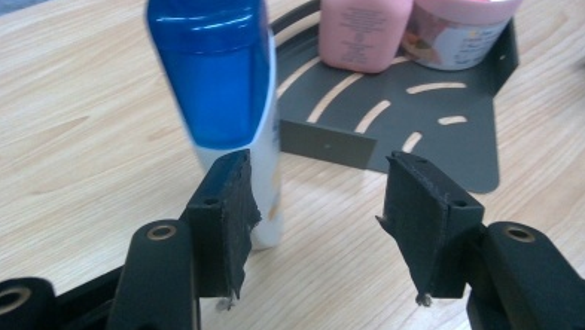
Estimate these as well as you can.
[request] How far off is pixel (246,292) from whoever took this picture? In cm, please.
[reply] 20.4 centimeters
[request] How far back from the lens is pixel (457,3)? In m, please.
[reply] 0.249 meters
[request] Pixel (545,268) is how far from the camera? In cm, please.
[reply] 6.0 centimeters
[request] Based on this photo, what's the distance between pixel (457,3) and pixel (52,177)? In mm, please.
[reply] 340 millimeters
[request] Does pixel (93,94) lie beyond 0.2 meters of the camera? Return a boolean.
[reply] true
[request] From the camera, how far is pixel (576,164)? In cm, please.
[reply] 25.4 centimeters
